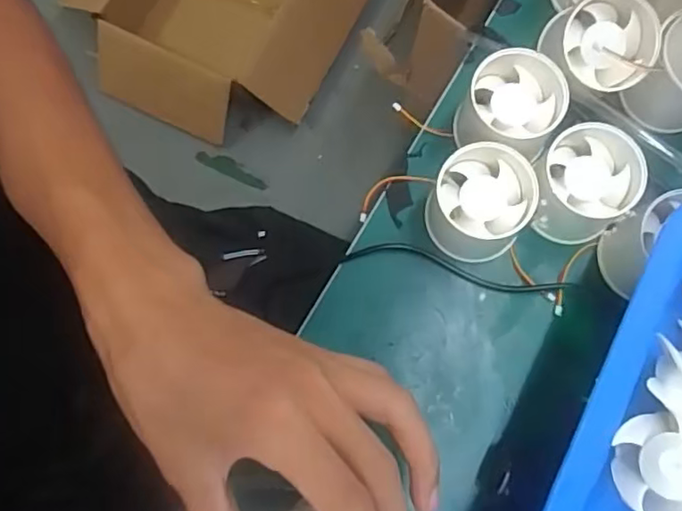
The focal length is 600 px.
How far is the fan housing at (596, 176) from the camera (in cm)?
33.1
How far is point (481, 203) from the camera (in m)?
0.303
